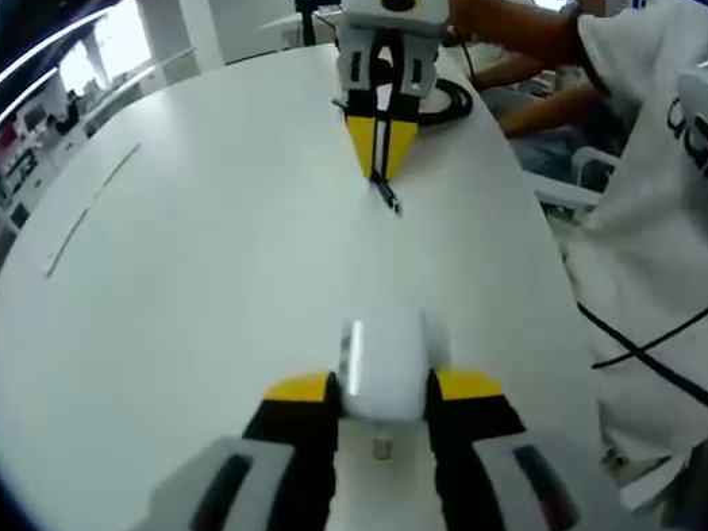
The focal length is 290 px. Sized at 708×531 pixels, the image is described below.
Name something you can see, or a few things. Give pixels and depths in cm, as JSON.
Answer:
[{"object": "smooth white round table", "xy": [183, 269], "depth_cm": 19.5}]

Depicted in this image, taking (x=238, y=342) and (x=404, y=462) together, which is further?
(x=238, y=342)

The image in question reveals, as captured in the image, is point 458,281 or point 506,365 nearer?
point 506,365

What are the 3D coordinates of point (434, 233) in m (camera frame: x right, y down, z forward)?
(0.053, -0.021, 0.182)

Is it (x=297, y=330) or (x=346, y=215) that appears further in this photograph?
(x=346, y=215)

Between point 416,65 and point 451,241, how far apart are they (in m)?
0.143

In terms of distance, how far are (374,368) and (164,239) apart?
0.223 m

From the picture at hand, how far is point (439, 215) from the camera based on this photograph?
0.190 m

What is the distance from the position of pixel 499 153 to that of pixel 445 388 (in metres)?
0.225

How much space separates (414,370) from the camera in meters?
0.101

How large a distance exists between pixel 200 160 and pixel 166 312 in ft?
0.663

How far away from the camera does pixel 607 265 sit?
269 mm

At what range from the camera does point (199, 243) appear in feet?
0.682

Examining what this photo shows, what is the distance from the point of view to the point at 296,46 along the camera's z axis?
69.59 inches

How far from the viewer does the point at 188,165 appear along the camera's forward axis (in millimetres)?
289

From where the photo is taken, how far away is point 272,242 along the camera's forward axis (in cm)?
19.7

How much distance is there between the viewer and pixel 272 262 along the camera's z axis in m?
0.187

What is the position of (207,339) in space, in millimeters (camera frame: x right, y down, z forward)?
(-93, 48, 159)
